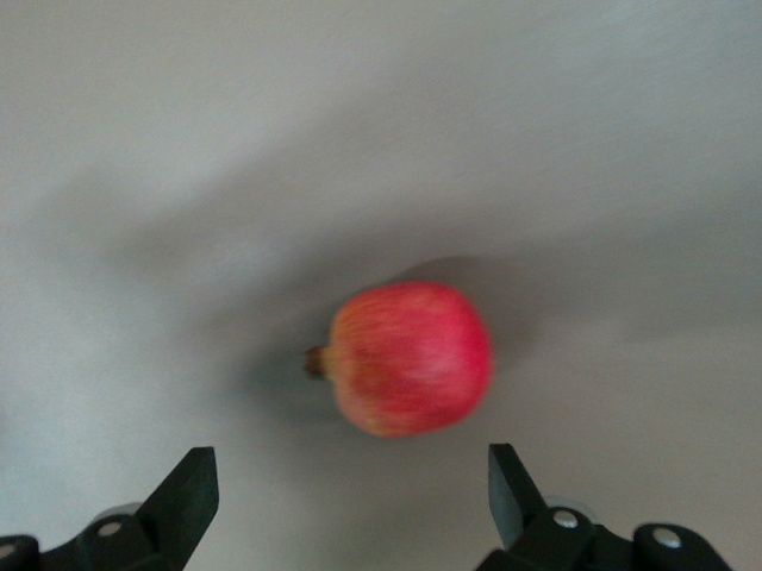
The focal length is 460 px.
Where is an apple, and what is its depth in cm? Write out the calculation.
Position in the image: (411, 358)
Opposite edges: (343, 412), (470, 304)
Apparent span = √((470 - 343)² + (412 - 304)²) = 167 px
Physical span ≈ 7.5 cm
Depth = focal length × physical span / apparent span = 460 × 7.5 / 167 = 20.7 cm
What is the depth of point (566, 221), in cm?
22.1
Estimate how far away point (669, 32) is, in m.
0.19
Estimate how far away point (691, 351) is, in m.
0.22
